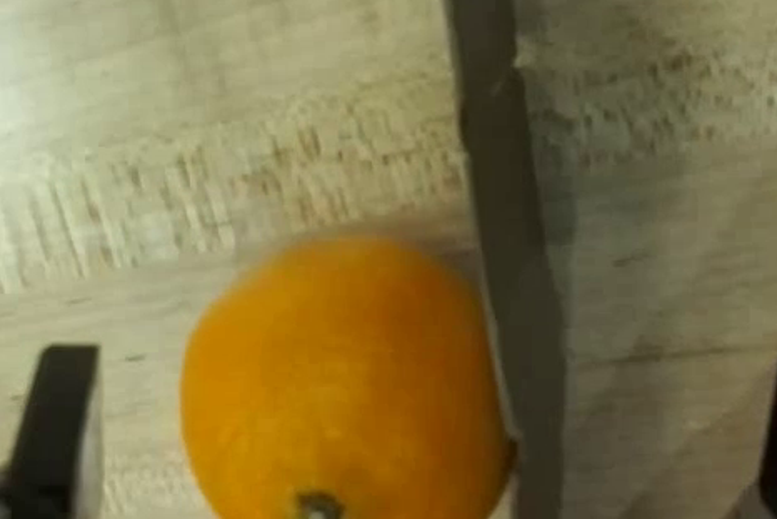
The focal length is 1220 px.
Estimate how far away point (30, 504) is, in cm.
11.6
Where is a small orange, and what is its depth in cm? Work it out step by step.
Pixel: (340, 406)
Edge pixels: (186, 444), (494, 385)
Size in pixels = √((494 - 186)² + (444 - 385)²) = 314 px
Actual size ≈ 4.8 cm
Distance from the camera = focal length · actual size / size in pixels = 1220 · 4.8 / 314 = 18.6 cm
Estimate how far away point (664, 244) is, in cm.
20.9
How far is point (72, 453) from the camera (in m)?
0.13
